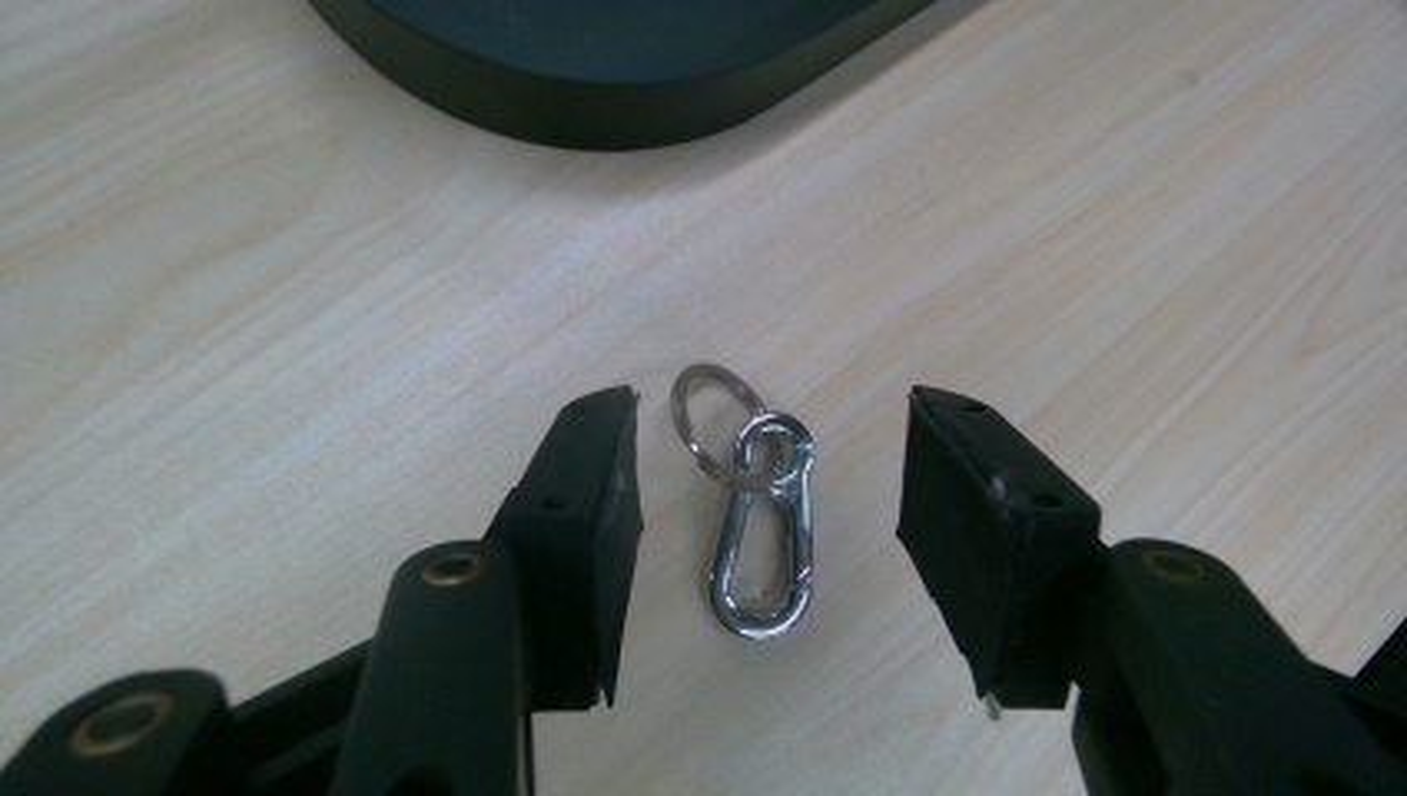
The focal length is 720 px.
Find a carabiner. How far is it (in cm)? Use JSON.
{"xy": [774, 426], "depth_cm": 15.9}
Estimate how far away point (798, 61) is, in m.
0.154
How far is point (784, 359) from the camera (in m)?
0.167
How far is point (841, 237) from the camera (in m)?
0.174
